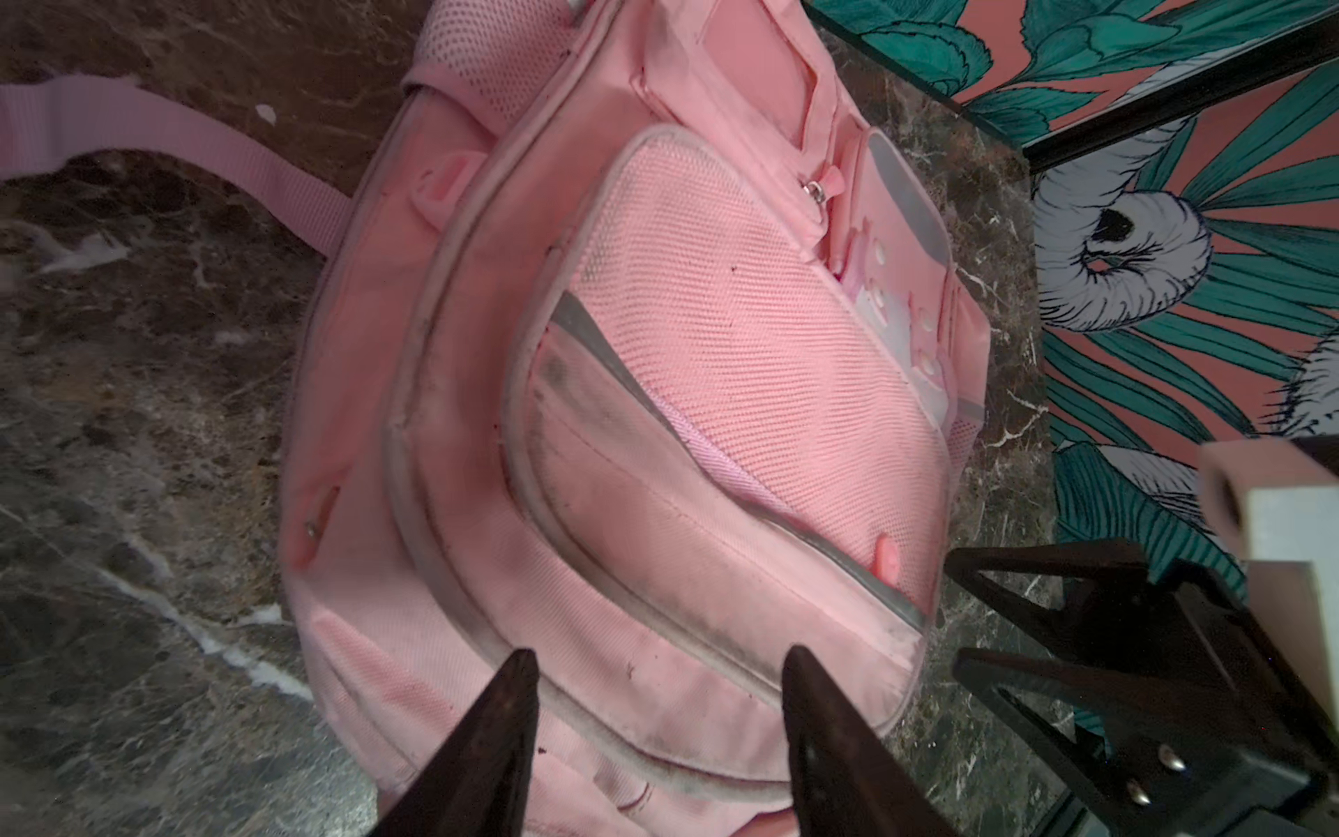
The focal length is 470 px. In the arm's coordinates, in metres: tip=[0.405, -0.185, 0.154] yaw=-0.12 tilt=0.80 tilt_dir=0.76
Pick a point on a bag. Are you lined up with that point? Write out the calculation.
Bag: at (639, 385)
Going straight down, the gripper lands at: (586, 631)
Error right in the picture ≈ 0.017 m
Error up in the picture ≈ 0.060 m
Picture right, in the arm's axes = (cos(yaw), sin(yaw)) = (cos(-0.12), sin(-0.12)) = (0.993, -0.120)
Picture up, in the arm's axes = (-sin(yaw), cos(yaw)) = (0.120, 0.993)
Move = error right × picture right + error up × picture up = 0.017 × (0.993, -0.120) + 0.060 × (0.120, 0.993) = (0.024, 0.058) m
Goal = tip + move = (0.405, -0.185) + (0.024, 0.058) = (0.429, -0.127) m
Length of the move = √(0.024² + 0.058²) = 0.063 m
Lined up (within 0.02 m)? 0.063 ≥ 0.02, so no
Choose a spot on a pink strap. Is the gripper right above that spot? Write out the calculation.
Pink strap: at (118, 111)
Going straight down, the gripper lands at: (586, 631)
Error right in the picture ≈ -0.123 m
Error up in the picture ≈ 0.148 m
Picture right, in the arm's axes = (cos(yaw), sin(yaw)) = (cos(-0.12), sin(-0.12)) = (0.993, -0.120)
Picture up, in the arm's axes = (-sin(yaw), cos(yaw)) = (0.120, 0.993)
Move = error right × picture right + error up × picture up = -0.123 × (0.993, -0.120) + 0.148 × (0.120, 0.993) = (-0.104, 0.162) m
Goal = tip + move = (0.405, -0.185) + (-0.104, 0.162) = (0.301, -0.023) m
Length of the move = √((-0.104)² + 0.162²) = 0.193 m
Lined up (within 0.02 m)? 0.193 ≥ 0.02, so no
